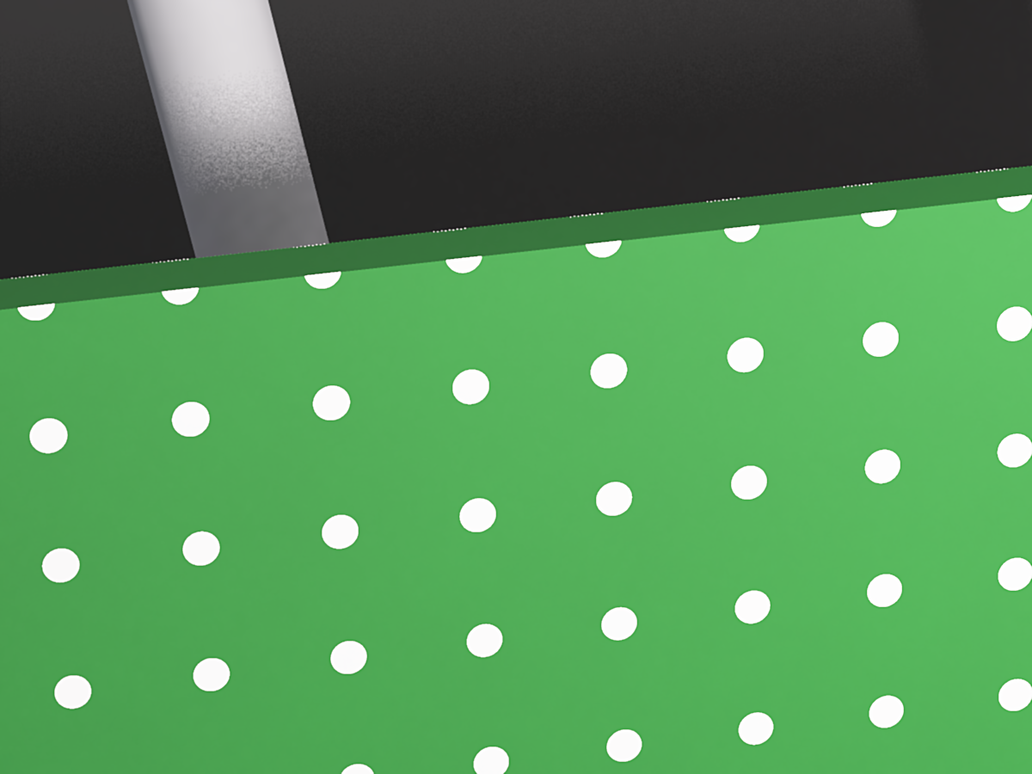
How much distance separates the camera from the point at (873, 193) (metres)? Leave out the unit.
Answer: 1.08
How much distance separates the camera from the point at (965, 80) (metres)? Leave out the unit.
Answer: 2.65
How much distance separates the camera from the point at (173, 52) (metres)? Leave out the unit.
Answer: 1.90
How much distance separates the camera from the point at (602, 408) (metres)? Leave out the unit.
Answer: 1.08
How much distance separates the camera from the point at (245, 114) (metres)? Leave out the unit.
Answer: 1.91
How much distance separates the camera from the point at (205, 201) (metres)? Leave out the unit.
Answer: 1.93
